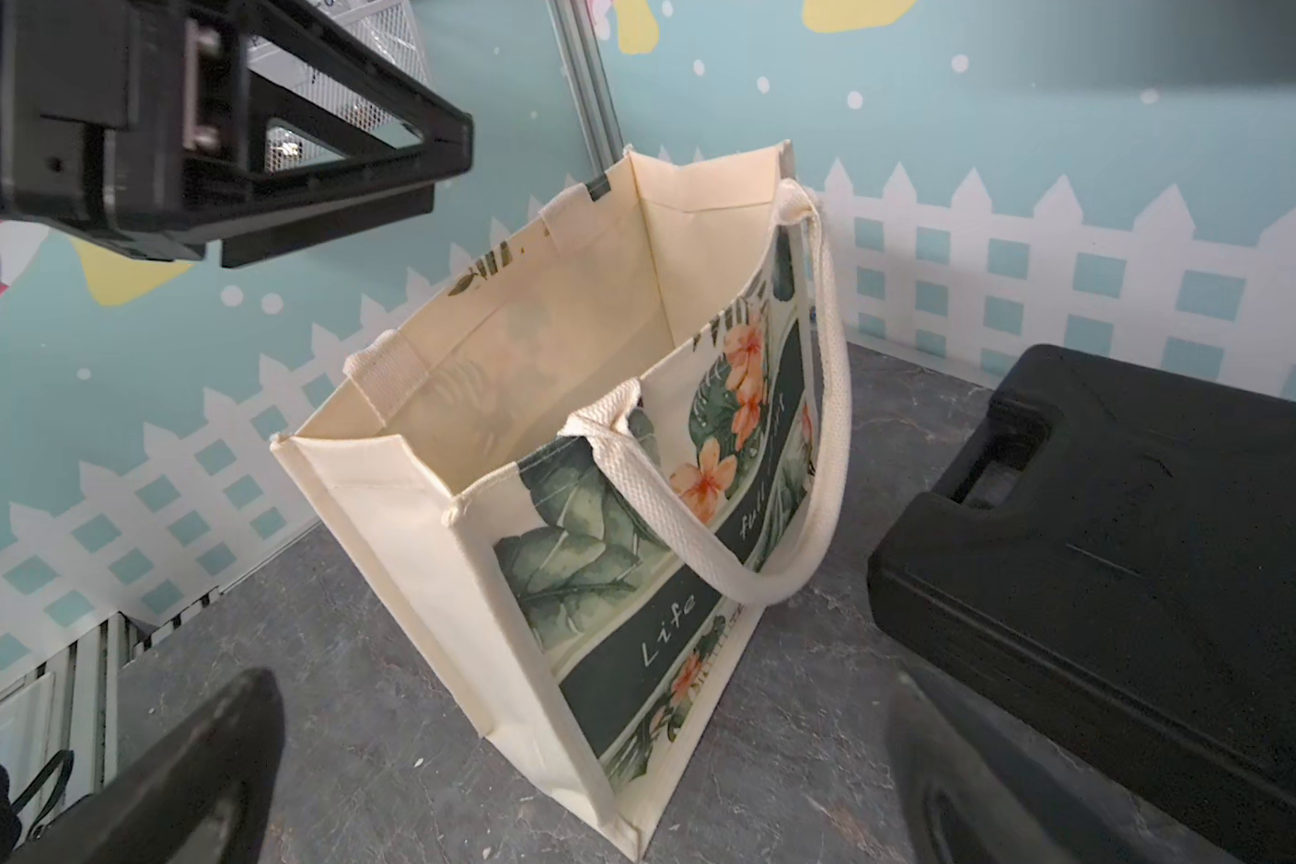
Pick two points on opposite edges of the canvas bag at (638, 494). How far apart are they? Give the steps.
Actual size ≈ 28.1 cm
Opposite edges: (427, 660), (843, 336)
Size in the image = √((843 − 427)² + (660 − 336)²) = 527 px
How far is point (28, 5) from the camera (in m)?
0.132
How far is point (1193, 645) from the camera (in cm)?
28.3
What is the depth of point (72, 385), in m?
0.571
